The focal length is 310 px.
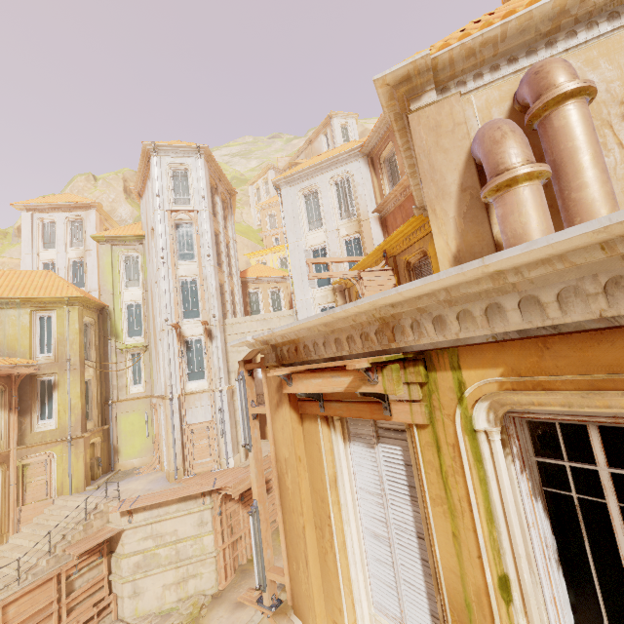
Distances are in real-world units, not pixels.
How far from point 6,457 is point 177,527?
10.1 m

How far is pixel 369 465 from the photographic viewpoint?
4.25 metres

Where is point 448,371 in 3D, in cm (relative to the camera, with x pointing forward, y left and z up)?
(296, -130, -57)

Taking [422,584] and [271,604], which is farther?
[271,604]

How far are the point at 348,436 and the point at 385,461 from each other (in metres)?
0.67

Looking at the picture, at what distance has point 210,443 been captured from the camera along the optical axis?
1833cm

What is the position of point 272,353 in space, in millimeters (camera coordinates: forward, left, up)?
(5301, 671, -704)

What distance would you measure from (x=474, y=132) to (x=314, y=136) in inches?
1812

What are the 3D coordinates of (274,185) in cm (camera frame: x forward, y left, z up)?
(2136, 257, 864)

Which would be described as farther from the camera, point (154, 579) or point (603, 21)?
point (154, 579)

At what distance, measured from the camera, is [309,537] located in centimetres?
469

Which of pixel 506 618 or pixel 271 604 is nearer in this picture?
pixel 506 618

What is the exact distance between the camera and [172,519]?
50.4ft

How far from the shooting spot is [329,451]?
14.9ft

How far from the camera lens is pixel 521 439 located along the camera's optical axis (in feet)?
9.27

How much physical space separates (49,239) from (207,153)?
1828 centimetres

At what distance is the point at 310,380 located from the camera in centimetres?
409

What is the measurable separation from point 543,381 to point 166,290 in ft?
65.7

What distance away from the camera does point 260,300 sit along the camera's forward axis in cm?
3133

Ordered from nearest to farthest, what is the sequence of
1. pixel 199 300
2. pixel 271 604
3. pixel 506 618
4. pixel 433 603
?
pixel 506 618 → pixel 433 603 → pixel 271 604 → pixel 199 300

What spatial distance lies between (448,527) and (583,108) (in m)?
4.98

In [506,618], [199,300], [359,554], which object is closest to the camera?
[506,618]

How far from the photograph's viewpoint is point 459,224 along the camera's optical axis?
4.81 meters
